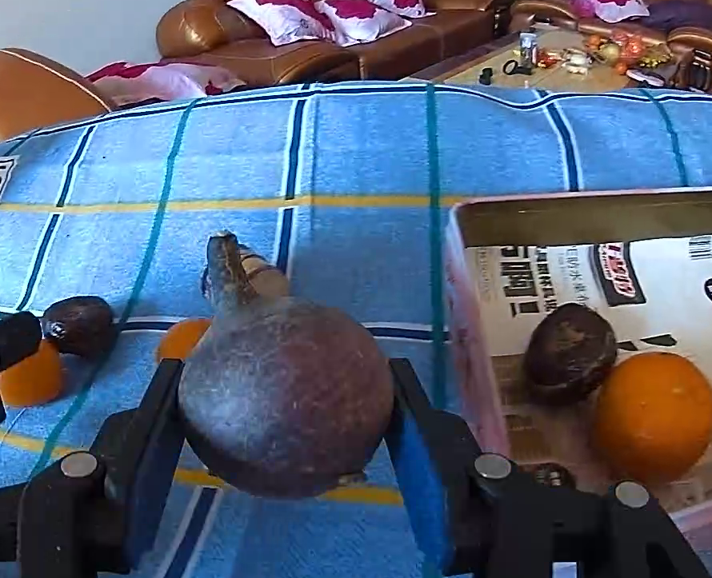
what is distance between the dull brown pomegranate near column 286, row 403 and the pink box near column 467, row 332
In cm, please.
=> ~8.9 cm
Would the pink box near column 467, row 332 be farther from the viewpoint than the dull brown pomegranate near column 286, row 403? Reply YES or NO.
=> YES
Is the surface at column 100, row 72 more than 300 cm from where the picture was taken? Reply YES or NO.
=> NO
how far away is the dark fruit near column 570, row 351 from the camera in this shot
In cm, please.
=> ~16.5 cm
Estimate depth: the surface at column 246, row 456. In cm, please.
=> ~9.0 cm
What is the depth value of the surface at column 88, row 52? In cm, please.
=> ~184.1 cm
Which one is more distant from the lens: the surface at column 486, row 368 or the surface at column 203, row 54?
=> The surface at column 203, row 54
